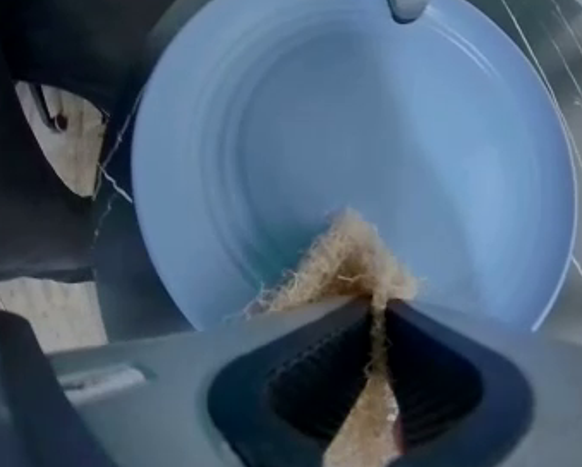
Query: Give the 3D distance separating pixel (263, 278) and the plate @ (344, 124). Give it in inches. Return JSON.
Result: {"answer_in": 3.7}
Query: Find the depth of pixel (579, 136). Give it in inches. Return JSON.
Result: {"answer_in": 5.4}
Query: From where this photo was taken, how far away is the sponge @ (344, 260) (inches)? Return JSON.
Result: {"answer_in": 4.9}
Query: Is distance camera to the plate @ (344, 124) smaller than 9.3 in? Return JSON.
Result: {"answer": true}
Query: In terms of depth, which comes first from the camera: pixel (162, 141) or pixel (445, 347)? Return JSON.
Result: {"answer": "pixel (445, 347)"}
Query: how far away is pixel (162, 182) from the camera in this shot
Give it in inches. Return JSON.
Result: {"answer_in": 4.9}
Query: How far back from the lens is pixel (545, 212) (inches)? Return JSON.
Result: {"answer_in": 4.7}
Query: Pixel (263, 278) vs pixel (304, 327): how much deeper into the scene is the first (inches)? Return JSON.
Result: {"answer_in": 1.8}
